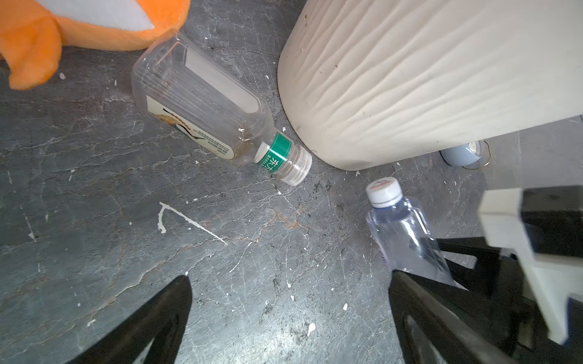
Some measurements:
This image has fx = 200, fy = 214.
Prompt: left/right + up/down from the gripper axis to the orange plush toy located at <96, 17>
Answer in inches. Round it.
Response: Left by 5 inches, then up by 4 inches

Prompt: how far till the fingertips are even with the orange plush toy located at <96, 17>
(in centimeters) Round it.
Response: 10 centimeters

